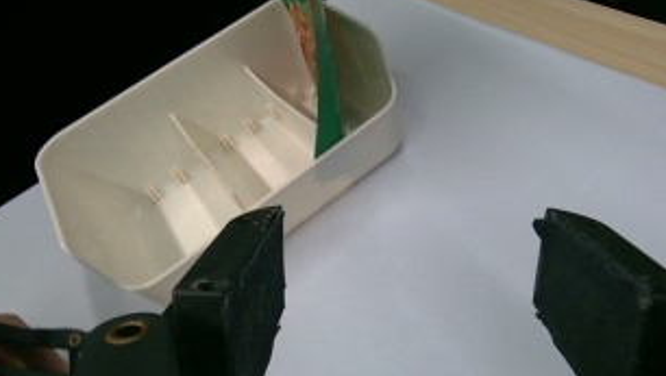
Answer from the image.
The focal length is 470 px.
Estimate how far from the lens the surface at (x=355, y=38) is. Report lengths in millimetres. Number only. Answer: 343
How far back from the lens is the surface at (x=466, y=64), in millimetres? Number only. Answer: 405
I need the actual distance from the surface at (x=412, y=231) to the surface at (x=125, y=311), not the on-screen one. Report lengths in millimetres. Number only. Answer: 217
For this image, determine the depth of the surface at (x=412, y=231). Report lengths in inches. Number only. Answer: 12
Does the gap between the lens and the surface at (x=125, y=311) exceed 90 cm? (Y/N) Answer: N
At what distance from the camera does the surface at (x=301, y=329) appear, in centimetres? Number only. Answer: 29
